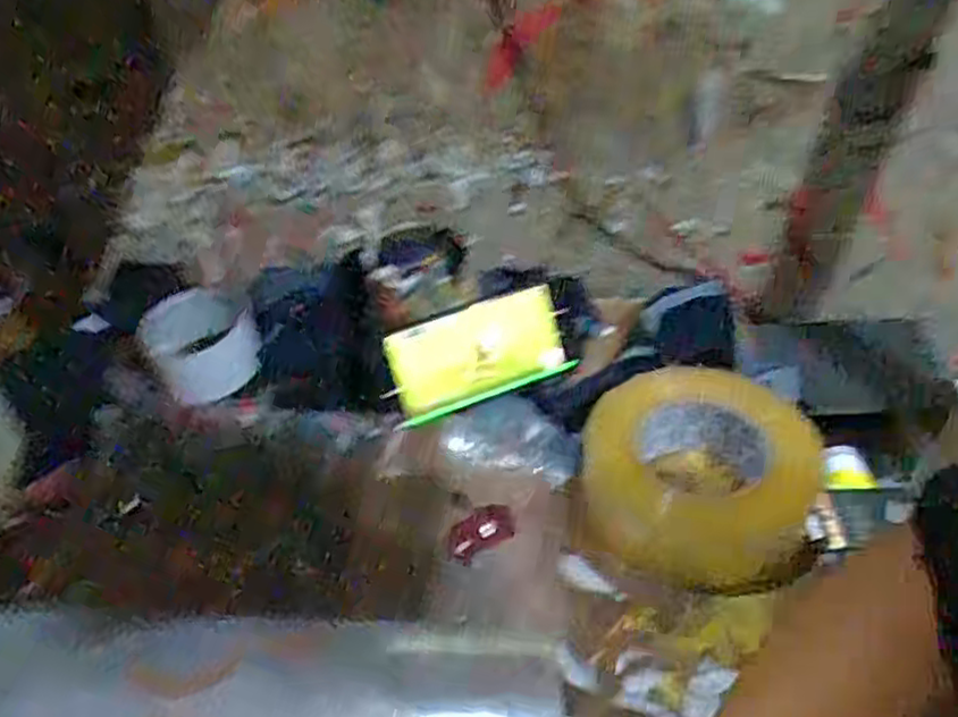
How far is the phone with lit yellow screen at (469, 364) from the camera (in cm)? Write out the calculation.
Endpoints: (393, 391), (560, 330)
Real size ≈ 13.3 cm
Apparent size = √((560 - 393)² + (391 - 330)²) = 178 px
Focal length ≈ 820 px
Depth = focal length · real size / apparent size = 820 · 13.3 / 178 = 61.3 cm
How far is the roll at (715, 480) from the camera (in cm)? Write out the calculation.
Endpoints: (577, 480), (823, 480)
Real size ≈ 16.4 cm
Apparent size = 823 - 577 = 246 px
Depth = focal length · real size / apparent size = 820 · 16.4 / 246 = 54.7 cm
